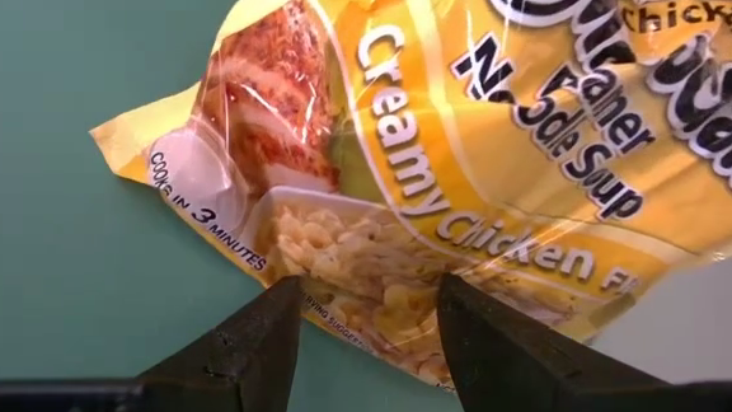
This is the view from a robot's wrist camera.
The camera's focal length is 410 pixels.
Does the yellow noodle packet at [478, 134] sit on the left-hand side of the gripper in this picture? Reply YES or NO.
NO.

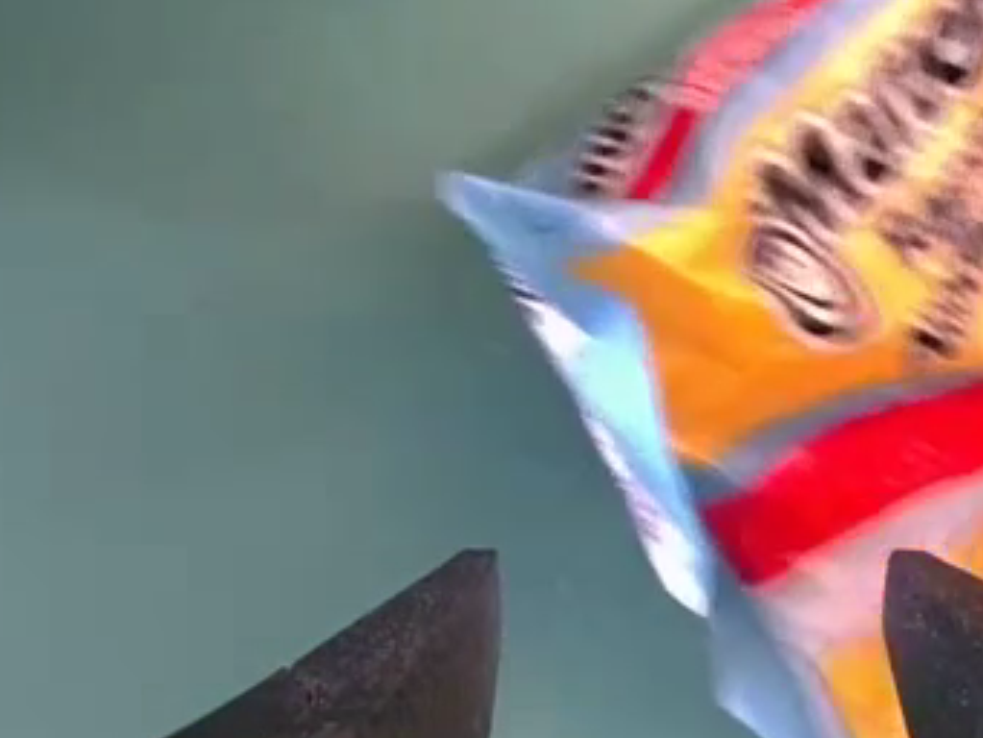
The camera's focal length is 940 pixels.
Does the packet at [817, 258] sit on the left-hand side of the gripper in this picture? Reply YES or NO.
NO.

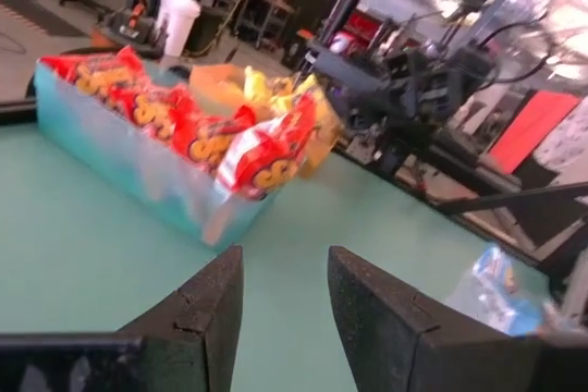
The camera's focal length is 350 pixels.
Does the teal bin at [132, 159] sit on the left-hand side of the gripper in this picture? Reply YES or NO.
YES.

